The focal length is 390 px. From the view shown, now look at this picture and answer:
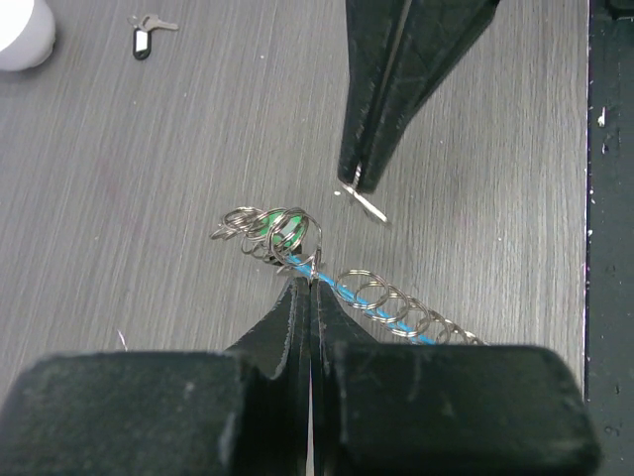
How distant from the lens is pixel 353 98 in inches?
4.39

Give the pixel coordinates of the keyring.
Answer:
[393,304]

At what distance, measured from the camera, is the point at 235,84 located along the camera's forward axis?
39.4 cm

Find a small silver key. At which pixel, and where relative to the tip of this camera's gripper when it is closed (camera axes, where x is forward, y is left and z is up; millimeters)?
(371, 205), offset (177, -49, 47)

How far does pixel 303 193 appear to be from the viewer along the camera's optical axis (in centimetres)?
34.5

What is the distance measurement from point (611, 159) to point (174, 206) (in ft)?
1.218

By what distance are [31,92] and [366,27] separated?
1.763 feet

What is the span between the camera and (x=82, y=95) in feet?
1.472

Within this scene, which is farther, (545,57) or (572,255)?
(545,57)

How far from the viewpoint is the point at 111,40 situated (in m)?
0.458

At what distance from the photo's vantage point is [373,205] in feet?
1.070

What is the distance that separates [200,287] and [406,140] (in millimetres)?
223

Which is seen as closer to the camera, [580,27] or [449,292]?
[449,292]

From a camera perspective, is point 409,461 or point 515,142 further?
point 515,142

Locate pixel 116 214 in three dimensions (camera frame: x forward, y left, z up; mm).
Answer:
(395, 206, 26)

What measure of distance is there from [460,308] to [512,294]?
0.127 feet

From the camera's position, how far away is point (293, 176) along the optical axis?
0.352 metres

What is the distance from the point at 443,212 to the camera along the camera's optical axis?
1.016 feet

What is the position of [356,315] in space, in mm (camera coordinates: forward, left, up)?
(306, -30, -59)
